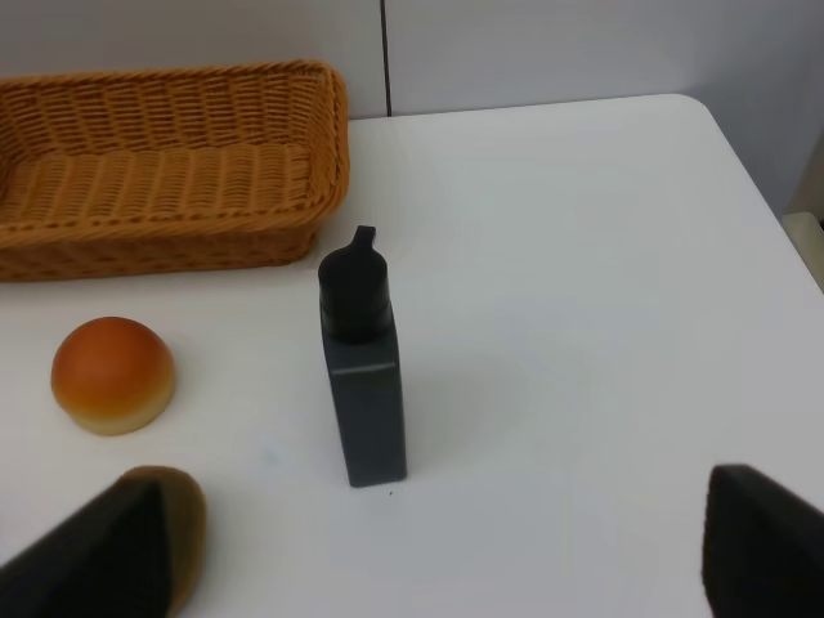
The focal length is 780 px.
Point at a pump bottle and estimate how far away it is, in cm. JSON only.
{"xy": [363, 388], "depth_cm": 36.4}
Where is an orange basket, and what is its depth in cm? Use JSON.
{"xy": [169, 169], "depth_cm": 63.8}
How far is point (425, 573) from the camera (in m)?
0.397
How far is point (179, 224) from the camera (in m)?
0.496
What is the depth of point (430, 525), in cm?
41.5
